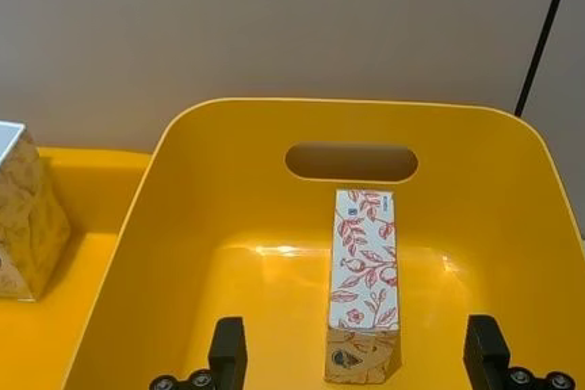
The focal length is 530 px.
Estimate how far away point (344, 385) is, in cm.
31.4
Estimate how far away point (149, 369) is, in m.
0.264
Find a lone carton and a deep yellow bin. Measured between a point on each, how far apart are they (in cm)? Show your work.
Lone carton: at (364, 280), depth: about 28.3 cm
Deep yellow bin: at (484, 201), depth: about 33.1 cm
Gap across the image: about 9.0 cm
Depth gap = 33.1 - 28.3 = 4.8 cm
Straight-line distance = sqrt(gap across the image^2 + depth gap^2) = sqrt(9.0^2 + 4.8^2) = 10.2 cm
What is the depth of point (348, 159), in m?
0.338
